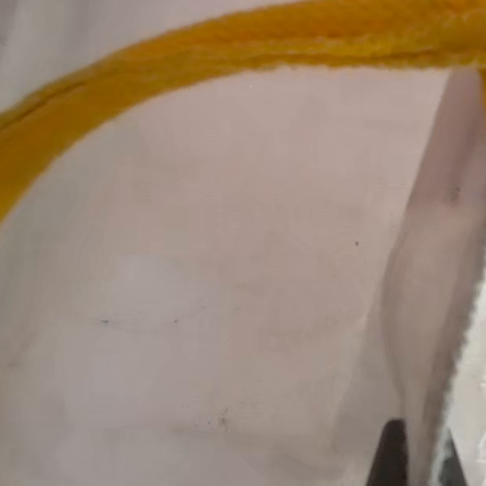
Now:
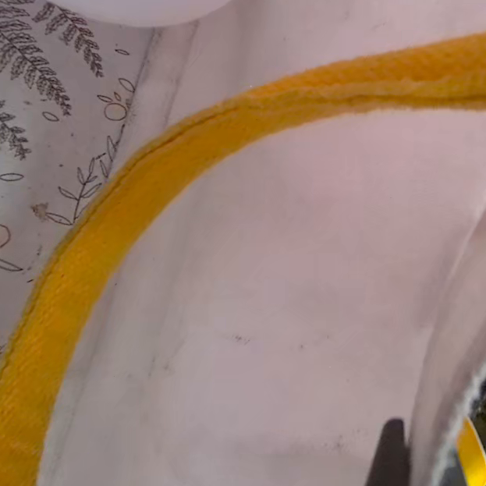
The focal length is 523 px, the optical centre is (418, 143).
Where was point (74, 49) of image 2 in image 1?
out of view
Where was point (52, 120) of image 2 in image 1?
out of view
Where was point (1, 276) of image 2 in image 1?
out of view
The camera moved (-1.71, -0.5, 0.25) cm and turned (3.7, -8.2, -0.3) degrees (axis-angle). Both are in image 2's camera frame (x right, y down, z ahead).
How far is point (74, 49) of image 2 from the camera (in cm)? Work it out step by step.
Same point in image 1: out of view, so can't triangulate
Depth ~ 19.6 cm
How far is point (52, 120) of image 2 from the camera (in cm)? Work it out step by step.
Same point in image 1: out of view, so can't triangulate
Depth ~ 19.1 cm
